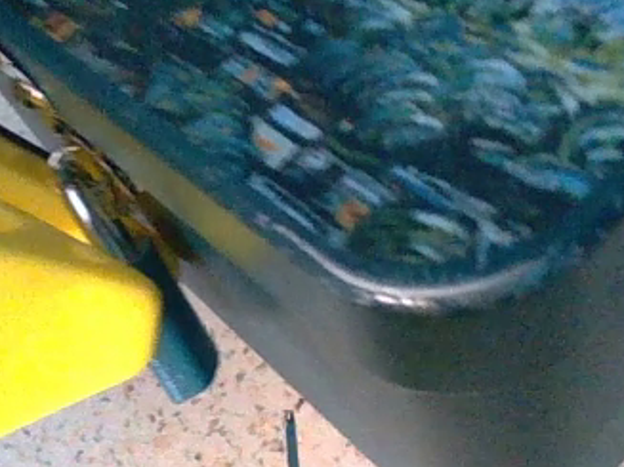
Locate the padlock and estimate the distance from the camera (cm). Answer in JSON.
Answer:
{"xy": [104, 214], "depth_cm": 11.7}

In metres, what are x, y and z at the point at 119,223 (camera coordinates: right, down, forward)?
(-0.031, -0.001, 0.119)

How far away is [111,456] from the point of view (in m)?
0.207

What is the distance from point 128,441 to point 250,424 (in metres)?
0.041

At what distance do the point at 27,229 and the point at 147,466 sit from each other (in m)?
0.112

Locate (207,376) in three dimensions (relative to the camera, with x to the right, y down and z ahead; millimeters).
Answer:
(-19, 25, 130)

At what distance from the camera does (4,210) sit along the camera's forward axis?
109 millimetres

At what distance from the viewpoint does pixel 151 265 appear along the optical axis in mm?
121

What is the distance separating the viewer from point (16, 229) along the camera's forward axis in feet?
0.352

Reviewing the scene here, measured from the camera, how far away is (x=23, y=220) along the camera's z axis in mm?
111

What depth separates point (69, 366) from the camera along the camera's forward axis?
0.359 ft

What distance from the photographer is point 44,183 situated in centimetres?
13.6

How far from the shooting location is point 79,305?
0.108m
